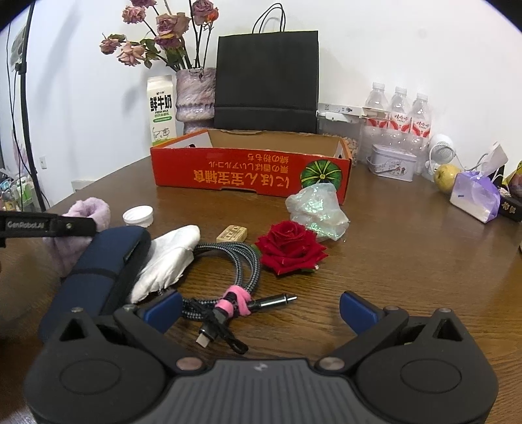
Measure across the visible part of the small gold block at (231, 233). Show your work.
Actual size: about 2.8 cm
Opposite edges: (220, 234), (247, 233)
Size in the image = sqrt((247 - 220)^2 + (234 - 233)^2) = 27 px
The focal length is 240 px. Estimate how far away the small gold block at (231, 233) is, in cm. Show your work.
Distance = focal length * actual size / size in the image = 240 * 2.8 / 27 = 24.9 cm
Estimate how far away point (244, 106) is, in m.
0.528
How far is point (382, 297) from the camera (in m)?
0.189
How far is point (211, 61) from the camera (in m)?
0.576
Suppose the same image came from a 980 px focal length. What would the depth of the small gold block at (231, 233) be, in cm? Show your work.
Distance = focal length * actual size / size in the image = 980 * 2.8 / 27 = 101.6 cm
